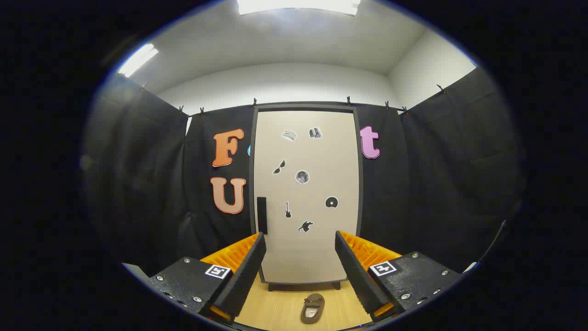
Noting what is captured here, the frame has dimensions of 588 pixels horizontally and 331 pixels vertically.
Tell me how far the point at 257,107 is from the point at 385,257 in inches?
22.56

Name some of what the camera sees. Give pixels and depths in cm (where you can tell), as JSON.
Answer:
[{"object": "floor", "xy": [275, 308]}, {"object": "shoe", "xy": [313, 308]}, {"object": "shut cabinet door", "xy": [306, 192], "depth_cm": 45.8}]

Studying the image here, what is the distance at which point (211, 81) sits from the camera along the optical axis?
1.452 metres

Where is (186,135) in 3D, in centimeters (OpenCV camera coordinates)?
(-96.1, -35.2, 99.3)

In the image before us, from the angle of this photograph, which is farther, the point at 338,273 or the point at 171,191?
the point at 171,191

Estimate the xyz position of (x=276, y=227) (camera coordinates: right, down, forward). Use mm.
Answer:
(-69, 203, 446)

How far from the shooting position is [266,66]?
1.507m

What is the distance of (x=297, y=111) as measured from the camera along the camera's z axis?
0.484 meters

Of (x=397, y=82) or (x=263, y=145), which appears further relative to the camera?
(x=397, y=82)

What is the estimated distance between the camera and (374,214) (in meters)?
0.967

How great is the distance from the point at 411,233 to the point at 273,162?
1.157 metres

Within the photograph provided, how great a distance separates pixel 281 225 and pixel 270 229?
0.129 feet

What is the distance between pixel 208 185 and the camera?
39.18 inches

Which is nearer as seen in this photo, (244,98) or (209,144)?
(209,144)

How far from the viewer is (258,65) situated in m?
1.511

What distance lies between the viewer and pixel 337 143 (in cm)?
47.4

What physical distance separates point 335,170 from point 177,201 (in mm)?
1128

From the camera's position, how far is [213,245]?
920 mm
